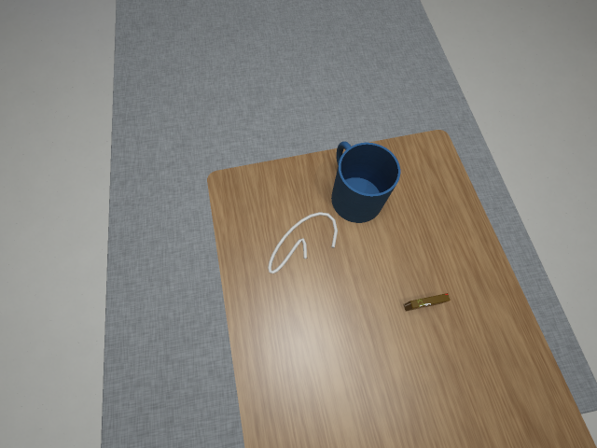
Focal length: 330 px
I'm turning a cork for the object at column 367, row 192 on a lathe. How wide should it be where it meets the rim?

Approximately 7.7 cm

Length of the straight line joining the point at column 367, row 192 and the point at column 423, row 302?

Approximately 19.0 cm

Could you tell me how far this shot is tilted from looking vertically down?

Approximately 22 degrees

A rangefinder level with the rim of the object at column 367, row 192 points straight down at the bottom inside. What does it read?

Approximately 9.2 cm

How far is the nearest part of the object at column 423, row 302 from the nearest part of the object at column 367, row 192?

Approximately 13.4 cm

